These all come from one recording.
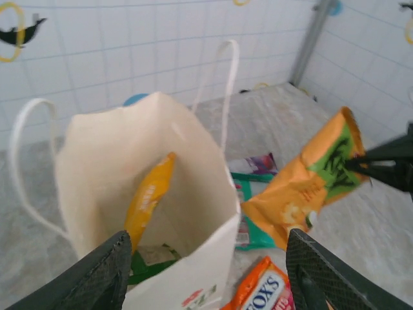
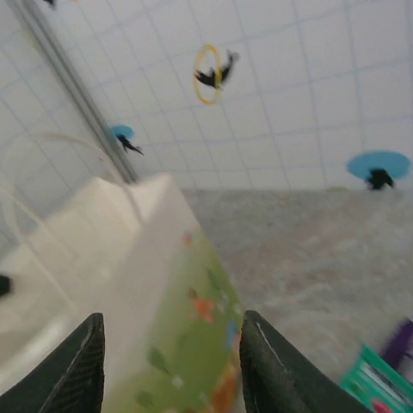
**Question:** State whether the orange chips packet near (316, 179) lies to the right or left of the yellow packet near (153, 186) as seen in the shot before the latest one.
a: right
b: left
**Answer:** a

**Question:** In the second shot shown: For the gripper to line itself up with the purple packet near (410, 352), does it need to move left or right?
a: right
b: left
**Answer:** a

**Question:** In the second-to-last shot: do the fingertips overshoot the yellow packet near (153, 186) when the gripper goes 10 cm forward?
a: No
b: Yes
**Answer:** a

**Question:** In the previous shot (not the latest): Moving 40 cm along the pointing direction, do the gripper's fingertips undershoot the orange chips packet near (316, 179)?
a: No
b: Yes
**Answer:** a

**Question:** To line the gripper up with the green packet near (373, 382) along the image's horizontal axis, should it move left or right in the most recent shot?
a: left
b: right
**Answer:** b

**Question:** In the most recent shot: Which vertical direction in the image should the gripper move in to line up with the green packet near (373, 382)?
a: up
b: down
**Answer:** b

